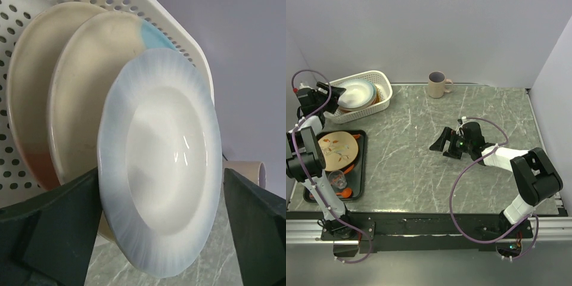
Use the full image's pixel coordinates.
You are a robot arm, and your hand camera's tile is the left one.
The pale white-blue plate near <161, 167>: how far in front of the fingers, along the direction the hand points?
approximately 1.6 in
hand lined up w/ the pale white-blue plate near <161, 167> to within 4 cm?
no
